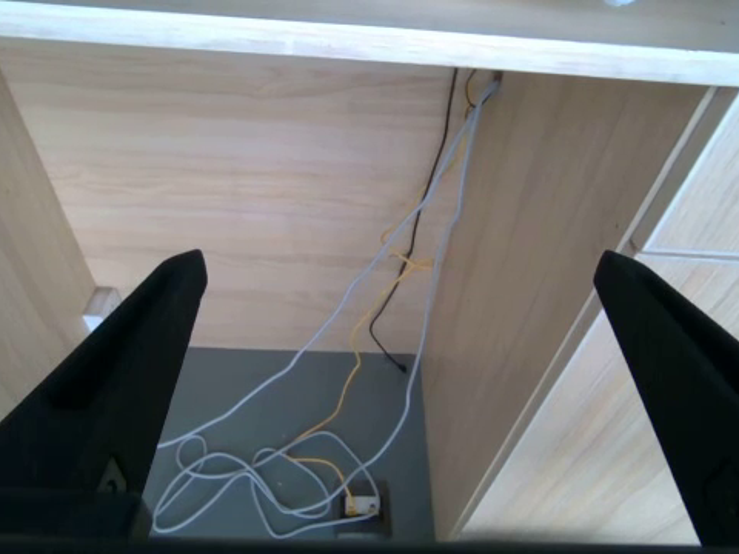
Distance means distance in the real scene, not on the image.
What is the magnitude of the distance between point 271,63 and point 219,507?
34.60 inches

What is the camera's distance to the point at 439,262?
3.595ft

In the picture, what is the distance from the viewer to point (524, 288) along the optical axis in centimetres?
61.3

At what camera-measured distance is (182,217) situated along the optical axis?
104.5cm

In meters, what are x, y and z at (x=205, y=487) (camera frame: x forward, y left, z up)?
(1.116, 0.349, -0.453)

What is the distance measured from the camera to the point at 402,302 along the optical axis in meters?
1.198

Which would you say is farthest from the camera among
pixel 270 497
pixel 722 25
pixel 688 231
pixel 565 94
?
pixel 270 497

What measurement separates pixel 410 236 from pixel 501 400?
45.6 cm

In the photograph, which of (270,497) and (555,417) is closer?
(555,417)

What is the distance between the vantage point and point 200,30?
259 mm

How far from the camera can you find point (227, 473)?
113.2cm

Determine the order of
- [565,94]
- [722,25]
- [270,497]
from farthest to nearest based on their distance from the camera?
1. [270,497]
2. [565,94]
3. [722,25]

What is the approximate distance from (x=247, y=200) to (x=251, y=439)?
0.546 m

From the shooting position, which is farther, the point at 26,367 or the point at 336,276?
the point at 336,276

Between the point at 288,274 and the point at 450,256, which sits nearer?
the point at 450,256

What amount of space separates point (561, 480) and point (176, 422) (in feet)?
2.857

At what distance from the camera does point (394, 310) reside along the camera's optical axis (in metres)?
1.218

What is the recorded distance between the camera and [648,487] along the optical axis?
27.62 inches

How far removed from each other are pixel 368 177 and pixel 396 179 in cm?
5.2

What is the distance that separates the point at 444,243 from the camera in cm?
106.0

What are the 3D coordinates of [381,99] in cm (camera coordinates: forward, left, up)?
(86.7, -2.3, 29.4)

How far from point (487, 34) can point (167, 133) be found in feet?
2.574

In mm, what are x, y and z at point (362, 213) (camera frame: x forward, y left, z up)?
(1030, 8, 125)
